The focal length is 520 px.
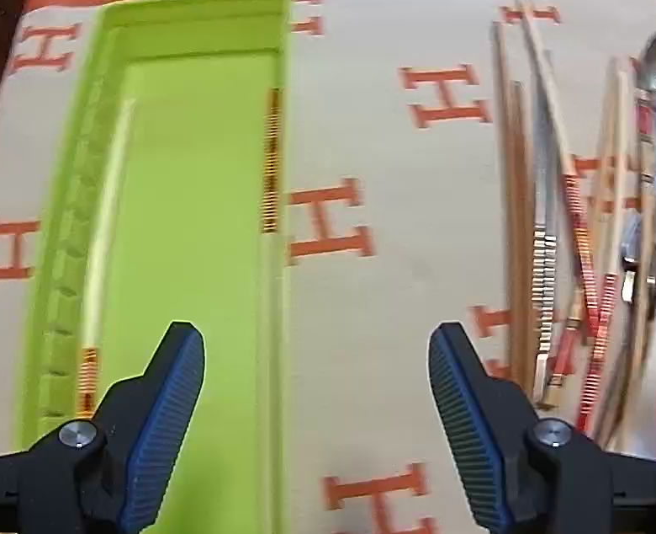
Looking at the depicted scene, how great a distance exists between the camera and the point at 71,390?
0.749 ft

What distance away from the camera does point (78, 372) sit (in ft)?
0.762

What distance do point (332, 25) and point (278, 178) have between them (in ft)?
0.388

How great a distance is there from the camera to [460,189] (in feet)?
0.890

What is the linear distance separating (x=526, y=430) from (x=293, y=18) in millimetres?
301

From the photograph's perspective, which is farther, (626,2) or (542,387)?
(626,2)

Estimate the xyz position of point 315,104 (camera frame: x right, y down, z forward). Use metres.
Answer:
(-0.007, -0.093, 0.288)

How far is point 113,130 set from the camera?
275 mm

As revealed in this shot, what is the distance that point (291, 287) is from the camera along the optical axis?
25.5 centimetres

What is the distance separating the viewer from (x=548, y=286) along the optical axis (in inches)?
9.96

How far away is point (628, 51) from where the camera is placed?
307 millimetres

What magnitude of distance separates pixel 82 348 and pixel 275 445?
0.105m

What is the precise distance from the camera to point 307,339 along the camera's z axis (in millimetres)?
247

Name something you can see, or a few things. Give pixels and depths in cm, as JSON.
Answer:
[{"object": "green tray", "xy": [198, 253], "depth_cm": 25.8}]

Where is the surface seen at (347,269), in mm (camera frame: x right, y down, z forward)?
(10, 1, 258)

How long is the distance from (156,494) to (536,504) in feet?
0.211

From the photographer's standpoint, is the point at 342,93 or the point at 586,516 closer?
the point at 586,516

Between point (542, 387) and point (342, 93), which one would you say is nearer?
point (542, 387)
